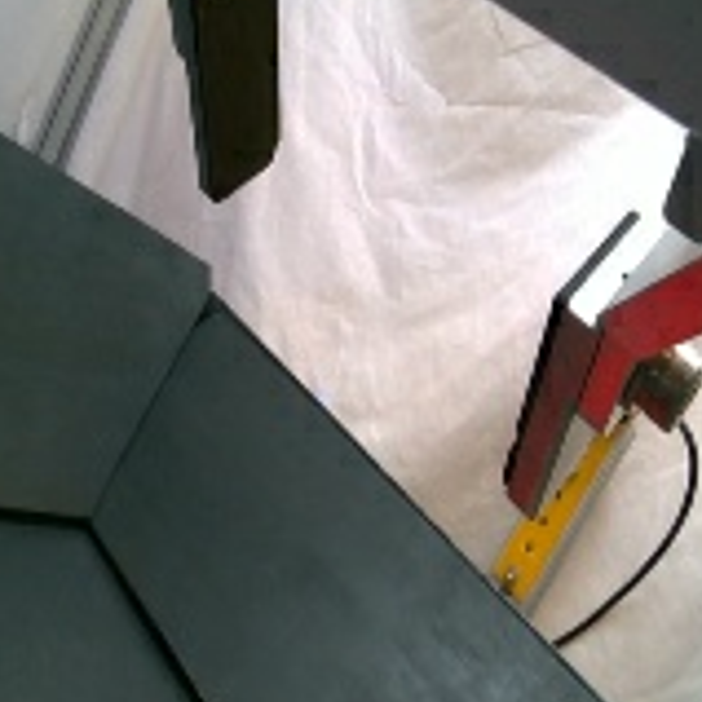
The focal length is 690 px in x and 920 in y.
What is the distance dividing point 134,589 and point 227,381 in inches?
6.72

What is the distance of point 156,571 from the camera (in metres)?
0.497

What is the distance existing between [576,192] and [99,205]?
1.348 ft

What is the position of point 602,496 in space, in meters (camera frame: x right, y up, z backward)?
(0.210, -0.092, -0.578)

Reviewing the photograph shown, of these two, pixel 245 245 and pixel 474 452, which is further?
pixel 245 245

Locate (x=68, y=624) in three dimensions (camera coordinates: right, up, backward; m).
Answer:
(-0.182, -0.132, -0.428)

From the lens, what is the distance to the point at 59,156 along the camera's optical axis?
94.8cm

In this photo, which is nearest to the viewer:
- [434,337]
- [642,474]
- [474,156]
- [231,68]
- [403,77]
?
[231,68]

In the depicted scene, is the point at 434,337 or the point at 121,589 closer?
the point at 121,589

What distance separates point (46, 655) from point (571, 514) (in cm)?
39.1

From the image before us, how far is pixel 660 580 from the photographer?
543mm

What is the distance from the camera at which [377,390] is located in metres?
0.657

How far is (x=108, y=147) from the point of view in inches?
37.43

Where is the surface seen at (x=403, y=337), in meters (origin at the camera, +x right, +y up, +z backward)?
(0.050, 0.008, -0.663)

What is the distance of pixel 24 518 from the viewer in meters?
0.483

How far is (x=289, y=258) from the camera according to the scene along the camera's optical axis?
2.450 feet

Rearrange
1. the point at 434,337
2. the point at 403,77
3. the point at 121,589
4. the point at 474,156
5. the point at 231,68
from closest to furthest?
the point at 231,68
the point at 121,589
the point at 434,337
the point at 474,156
the point at 403,77

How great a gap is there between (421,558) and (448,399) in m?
0.143

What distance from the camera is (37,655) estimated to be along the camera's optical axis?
387mm

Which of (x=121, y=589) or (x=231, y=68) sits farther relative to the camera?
(x=121, y=589)

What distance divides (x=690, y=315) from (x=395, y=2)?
0.725 m

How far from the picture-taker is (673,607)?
1.756 ft

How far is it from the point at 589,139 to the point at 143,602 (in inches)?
18.91
